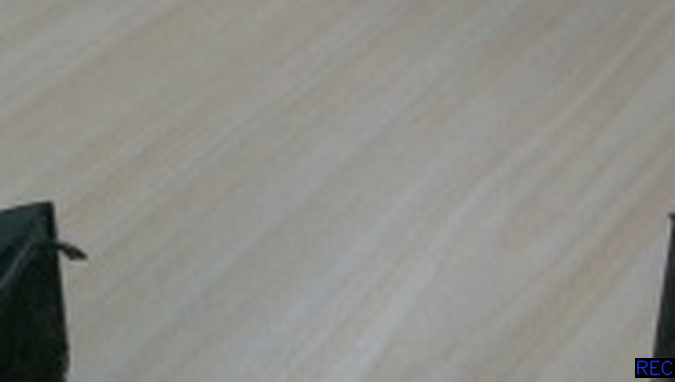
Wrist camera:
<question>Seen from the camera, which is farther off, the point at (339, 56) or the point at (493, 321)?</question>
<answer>The point at (339, 56).</answer>
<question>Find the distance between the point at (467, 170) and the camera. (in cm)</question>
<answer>19.7 cm.</answer>
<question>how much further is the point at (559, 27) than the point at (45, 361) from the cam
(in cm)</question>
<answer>14.2 cm.</answer>
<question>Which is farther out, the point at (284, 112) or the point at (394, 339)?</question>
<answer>The point at (284, 112).</answer>
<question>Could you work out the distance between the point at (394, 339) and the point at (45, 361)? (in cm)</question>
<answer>8.9 cm.</answer>
